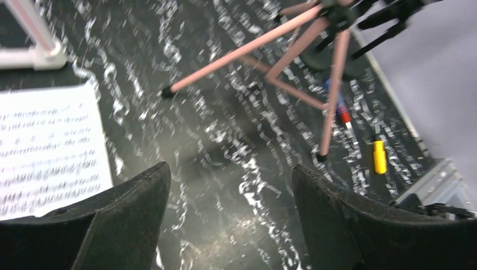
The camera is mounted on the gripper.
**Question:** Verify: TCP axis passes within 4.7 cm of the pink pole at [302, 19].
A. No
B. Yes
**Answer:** A. No

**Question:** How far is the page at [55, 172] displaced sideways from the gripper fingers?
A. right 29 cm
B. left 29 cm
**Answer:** B. left 29 cm

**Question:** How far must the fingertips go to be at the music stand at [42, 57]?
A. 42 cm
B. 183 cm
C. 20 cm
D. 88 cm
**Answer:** A. 42 cm

